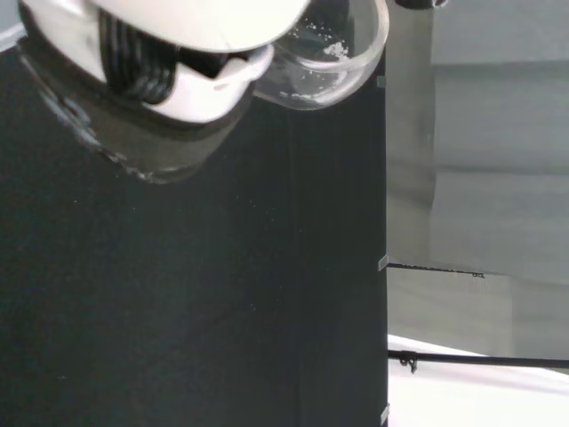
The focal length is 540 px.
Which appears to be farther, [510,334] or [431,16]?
[510,334]

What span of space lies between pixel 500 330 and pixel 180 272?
6.051 ft

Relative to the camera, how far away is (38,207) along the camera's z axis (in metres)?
0.332

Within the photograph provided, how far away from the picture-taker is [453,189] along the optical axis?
1170 mm

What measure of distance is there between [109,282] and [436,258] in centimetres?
95.9

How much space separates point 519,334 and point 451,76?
1.249m

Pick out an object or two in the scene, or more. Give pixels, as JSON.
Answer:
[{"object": "clear glass weighing funnel", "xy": [331, 54]}]

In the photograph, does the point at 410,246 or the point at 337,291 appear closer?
the point at 337,291

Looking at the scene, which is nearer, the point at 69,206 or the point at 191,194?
the point at 69,206

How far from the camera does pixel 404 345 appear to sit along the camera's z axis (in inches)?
48.69

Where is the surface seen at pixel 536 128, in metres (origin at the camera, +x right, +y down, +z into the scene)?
(0.482, -0.166, 1.058)

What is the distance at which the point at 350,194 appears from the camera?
76.8 cm

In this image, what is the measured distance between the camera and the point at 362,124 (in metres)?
0.787

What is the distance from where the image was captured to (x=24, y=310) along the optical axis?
0.328 meters

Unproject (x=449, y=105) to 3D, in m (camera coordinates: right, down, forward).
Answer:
(0.336, -0.226, 1.131)

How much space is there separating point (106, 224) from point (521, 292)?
1.867m

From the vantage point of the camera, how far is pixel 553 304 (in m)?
1.913

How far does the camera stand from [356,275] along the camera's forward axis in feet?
2.643
